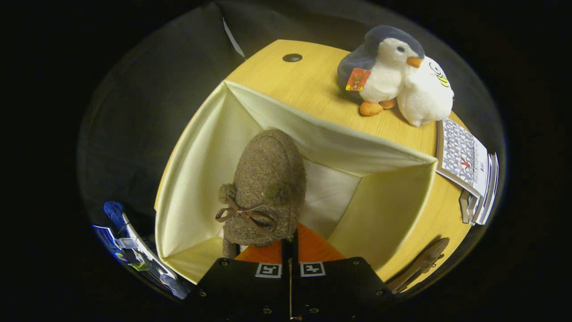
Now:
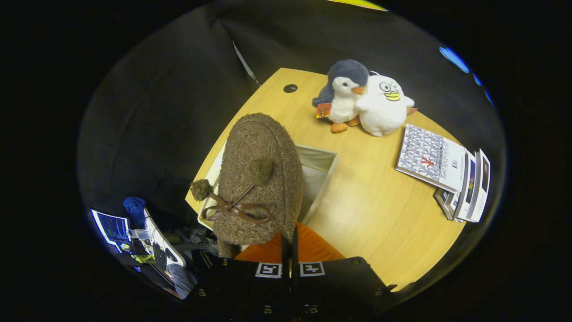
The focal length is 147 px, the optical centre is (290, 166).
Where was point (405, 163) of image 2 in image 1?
[448, 163]
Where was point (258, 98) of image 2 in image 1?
[248, 69]
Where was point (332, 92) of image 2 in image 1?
[373, 56]
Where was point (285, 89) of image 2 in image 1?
[285, 59]
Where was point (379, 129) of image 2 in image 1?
[424, 117]
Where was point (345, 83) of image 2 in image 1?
[401, 47]
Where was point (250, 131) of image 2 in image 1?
moved
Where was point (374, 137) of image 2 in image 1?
[411, 126]
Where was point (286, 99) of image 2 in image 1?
[287, 69]
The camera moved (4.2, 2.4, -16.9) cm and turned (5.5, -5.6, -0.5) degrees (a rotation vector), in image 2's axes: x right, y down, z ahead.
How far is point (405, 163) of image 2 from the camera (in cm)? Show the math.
Match in image 1: (448, 163)
Lens distortion: too large to triangulate
Depth ≈ 30.6 cm
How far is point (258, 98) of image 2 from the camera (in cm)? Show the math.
Match in image 1: (248, 69)
Lens distortion: too large to triangulate
Depth ≈ 54.0 cm
